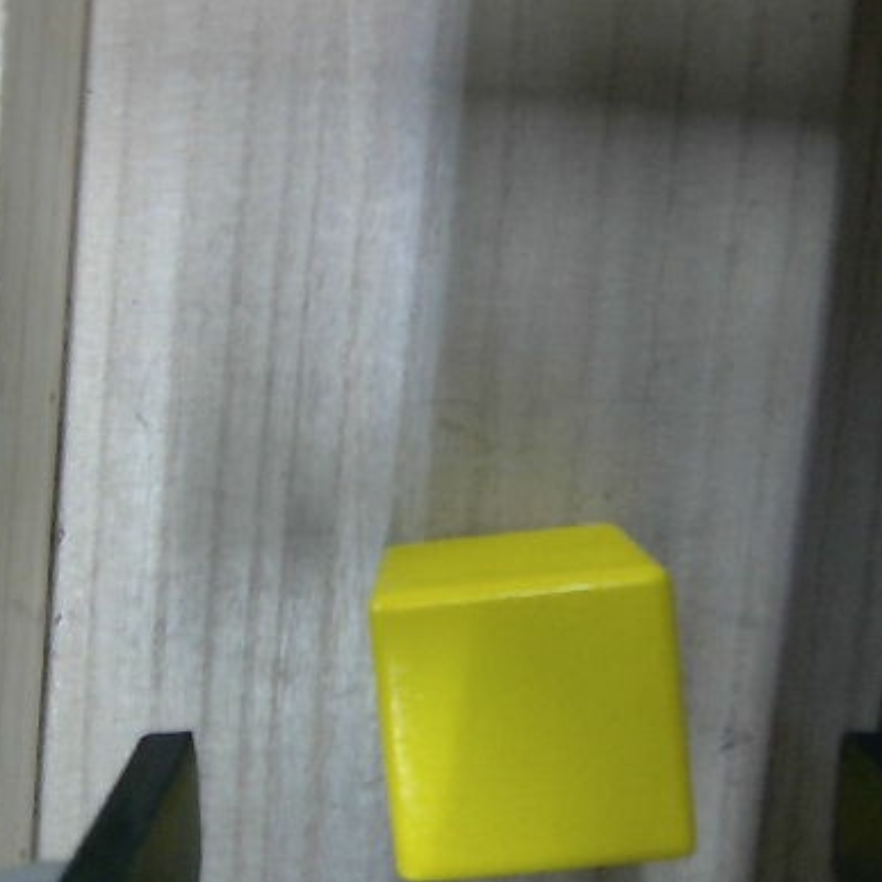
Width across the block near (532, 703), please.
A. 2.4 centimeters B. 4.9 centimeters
B.
